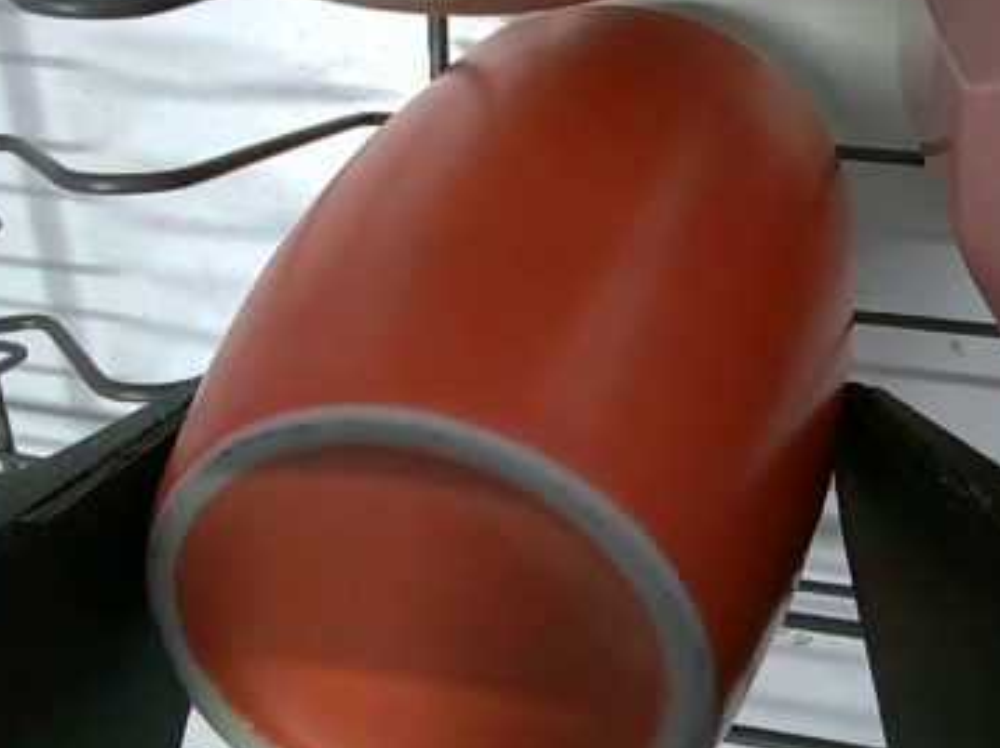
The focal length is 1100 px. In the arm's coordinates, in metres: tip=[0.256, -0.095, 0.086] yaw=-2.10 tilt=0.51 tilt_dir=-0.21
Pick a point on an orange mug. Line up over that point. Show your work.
Orange mug: at (487, 517)
Where the gripper would land: (541, 404)
Gap right in the picture ~ 0.008 m (measured parallel to the ground, though from here the point appears left of the landing spot)
Gap up in the picture ~ 0.021 m (measured parallel to the ground, though from here the point appears below the landing spot)
Picture right, in the arm's axes = (cos(yaw), sin(yaw)) = (cos(-2.10), sin(-2.10)) = (-0.505, -0.863)
Picture up, in the arm's axes = (-sin(yaw), cos(yaw)) = (0.863, -0.505)
Move = gap right * picture right + gap up * picture up = 0.008 * (-0.505, -0.863) + 0.021 * (0.863, -0.505) = (0.014, -0.018) m
Goal = tip + move = (0.256, -0.095) + (0.014, -0.018) = (0.270, -0.113) m
Length of the move = sqrt(0.014**2 + (-0.018)**2) = 0.023 m
Lined up to begin with (within 0.02 m)? 0.023 >= 0.02, so no
